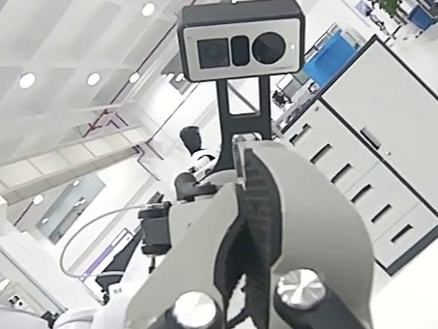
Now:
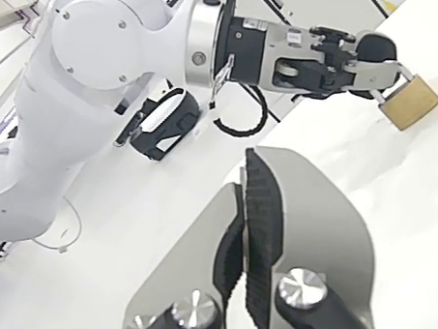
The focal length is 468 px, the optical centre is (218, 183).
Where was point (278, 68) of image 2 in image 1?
moved
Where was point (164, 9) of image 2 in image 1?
hidden
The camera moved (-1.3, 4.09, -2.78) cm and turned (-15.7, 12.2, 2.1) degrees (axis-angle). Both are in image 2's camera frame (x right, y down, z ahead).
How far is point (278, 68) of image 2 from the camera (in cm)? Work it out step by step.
In image 1: it moved, so can't triangulate
Depth ≈ 38.5 cm
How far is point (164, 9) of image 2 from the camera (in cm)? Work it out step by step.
In image 1: hidden, so can't triangulate
Depth ≈ 38.4 cm
